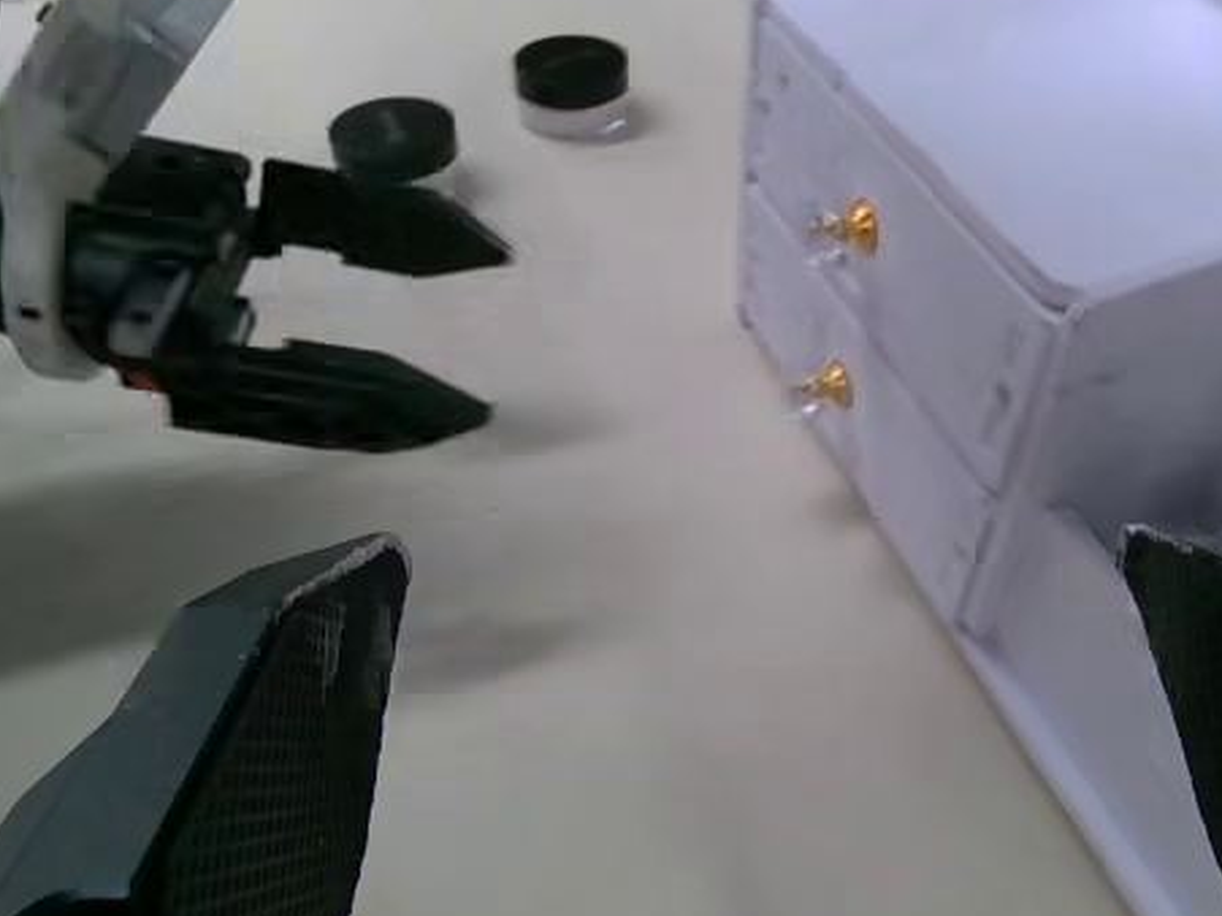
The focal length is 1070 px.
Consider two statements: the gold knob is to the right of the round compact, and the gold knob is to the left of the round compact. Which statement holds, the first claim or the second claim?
the first claim

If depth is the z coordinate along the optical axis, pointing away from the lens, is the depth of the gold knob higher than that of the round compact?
no

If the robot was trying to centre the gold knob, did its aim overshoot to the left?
yes

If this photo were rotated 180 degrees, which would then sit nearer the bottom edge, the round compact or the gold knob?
the round compact

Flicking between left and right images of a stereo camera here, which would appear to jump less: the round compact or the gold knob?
the round compact

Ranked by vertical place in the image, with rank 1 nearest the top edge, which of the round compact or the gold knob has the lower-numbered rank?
the round compact

